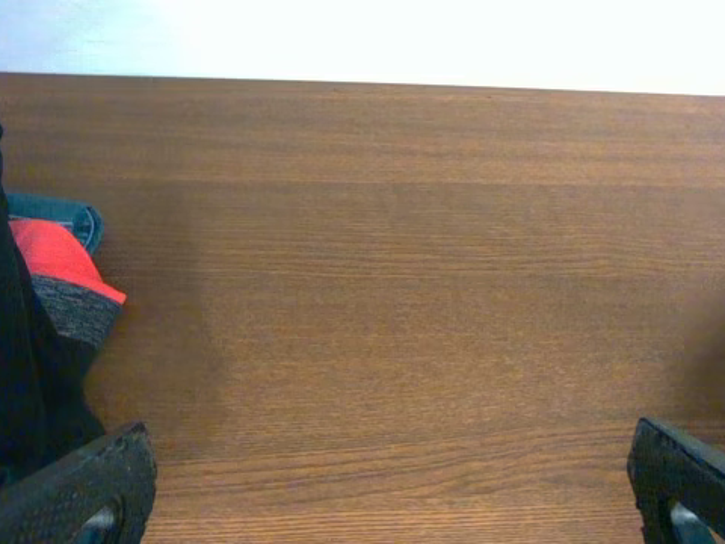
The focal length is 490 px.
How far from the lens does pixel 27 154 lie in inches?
18.53

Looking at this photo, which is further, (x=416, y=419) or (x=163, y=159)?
(x=163, y=159)

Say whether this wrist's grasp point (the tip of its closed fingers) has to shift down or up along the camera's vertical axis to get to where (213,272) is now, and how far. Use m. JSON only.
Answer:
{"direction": "up", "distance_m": 0.033}

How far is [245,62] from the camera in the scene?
0.525 m

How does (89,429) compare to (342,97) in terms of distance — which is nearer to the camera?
(89,429)

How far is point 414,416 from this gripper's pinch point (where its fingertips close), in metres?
0.264

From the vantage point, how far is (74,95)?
516 millimetres

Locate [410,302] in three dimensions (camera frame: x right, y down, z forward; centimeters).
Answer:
(3.9, 2.5, 39.7)

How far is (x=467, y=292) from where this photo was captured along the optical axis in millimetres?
403

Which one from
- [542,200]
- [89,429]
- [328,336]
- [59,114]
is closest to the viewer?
[89,429]

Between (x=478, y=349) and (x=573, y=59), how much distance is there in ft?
1.161

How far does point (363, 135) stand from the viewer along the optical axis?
1.631 ft

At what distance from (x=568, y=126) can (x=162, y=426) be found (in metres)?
0.478

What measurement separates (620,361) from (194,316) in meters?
0.334

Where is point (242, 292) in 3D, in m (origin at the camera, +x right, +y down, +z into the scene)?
(-0.095, 0.016, 0.399)

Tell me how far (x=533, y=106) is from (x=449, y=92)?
95 mm

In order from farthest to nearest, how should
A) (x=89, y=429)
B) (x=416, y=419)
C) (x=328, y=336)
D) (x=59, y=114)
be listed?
(x=59, y=114) > (x=328, y=336) > (x=416, y=419) > (x=89, y=429)

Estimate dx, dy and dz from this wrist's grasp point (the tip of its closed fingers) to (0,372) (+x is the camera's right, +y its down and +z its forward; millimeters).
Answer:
(-185, 16, 159)

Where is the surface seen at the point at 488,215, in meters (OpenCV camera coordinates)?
(0.117, -0.052, 0.448)

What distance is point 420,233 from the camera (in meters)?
0.434

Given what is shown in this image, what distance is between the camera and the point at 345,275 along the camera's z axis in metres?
0.409

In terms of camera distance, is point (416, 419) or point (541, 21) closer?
point (416, 419)

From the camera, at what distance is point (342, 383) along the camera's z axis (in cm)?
36.0

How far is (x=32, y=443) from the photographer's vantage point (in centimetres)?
24.2

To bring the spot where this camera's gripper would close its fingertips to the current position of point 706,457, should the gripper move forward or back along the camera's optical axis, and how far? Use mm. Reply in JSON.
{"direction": "back", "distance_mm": 23}

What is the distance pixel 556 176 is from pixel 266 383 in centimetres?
33.7
